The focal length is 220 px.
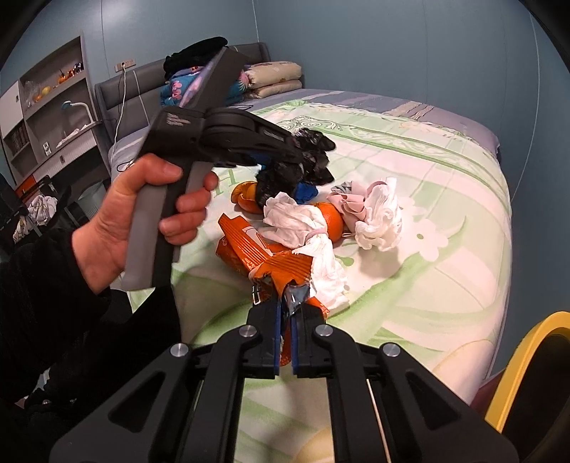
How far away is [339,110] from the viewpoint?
28.95 inches

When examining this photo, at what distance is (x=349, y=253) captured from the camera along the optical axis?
0.746ft

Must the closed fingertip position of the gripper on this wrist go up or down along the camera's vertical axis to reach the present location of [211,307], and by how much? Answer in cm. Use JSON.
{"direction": "down", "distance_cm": 3.7}

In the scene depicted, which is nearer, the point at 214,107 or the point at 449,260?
the point at 214,107

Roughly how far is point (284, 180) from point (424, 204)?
0.198 metres

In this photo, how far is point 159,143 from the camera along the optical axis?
0.124m

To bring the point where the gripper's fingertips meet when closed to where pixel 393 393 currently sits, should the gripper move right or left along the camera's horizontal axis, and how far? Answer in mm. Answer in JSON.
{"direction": "right", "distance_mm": 33}

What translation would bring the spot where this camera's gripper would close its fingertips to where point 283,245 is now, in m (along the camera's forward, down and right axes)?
(0.083, -0.023, -0.002)

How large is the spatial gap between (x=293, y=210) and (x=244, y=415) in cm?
19.3

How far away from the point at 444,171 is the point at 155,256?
1.473ft

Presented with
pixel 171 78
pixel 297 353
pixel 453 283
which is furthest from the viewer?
pixel 171 78

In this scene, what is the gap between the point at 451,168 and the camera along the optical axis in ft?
1.050

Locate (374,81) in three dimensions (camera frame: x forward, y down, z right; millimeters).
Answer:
(1338, -1196, 717)

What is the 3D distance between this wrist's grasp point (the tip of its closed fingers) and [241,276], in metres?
0.102

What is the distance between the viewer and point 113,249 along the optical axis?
0.463 feet

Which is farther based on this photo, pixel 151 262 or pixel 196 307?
pixel 196 307

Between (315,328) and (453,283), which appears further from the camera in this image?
(453,283)

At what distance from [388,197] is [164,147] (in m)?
0.186

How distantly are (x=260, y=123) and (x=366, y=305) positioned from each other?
174 mm

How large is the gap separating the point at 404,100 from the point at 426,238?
152.7cm

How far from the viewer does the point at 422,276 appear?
17.9 centimetres

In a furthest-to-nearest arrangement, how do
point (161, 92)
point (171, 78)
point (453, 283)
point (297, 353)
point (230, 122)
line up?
1. point (161, 92)
2. point (171, 78)
3. point (453, 283)
4. point (230, 122)
5. point (297, 353)

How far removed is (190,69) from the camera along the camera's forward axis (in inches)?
44.75

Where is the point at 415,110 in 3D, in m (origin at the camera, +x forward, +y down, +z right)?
(0.925, -0.676, 0.732)

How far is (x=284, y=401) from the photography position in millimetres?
126

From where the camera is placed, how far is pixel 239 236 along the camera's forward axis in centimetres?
17.0

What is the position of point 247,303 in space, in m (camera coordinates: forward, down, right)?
(0.193, 0.067, -0.035)
